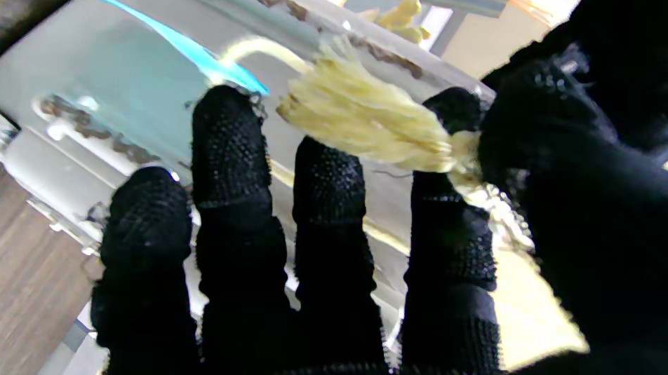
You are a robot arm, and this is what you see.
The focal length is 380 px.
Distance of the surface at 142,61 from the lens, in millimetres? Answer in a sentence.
From the viewpoint of this photo, the surface at 142,61 is 193 millimetres away.
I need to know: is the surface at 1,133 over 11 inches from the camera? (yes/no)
no
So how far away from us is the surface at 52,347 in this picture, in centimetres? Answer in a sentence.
The surface at 52,347 sits 43.9 centimetres from the camera.
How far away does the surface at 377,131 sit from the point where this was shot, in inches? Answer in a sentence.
The depth of the surface at 377,131 is 3.6 inches.
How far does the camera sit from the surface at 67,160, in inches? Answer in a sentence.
The camera sees the surface at 67,160 at a depth of 7.0 inches.
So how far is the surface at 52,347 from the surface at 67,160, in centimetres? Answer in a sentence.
Measured in 3D, the distance from the surface at 52,347 to the surface at 67,160 is 38.8 centimetres.
